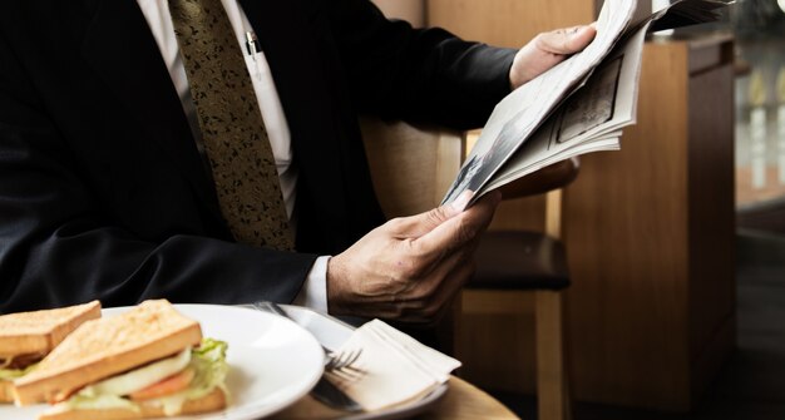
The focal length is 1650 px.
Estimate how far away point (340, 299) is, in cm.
176.4
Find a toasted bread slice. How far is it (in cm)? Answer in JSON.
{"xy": [109, 350], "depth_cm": 114.9}
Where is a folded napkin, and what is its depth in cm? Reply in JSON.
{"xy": [391, 367], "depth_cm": 123.3}
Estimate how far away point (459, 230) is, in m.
1.69
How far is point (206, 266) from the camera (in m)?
1.71
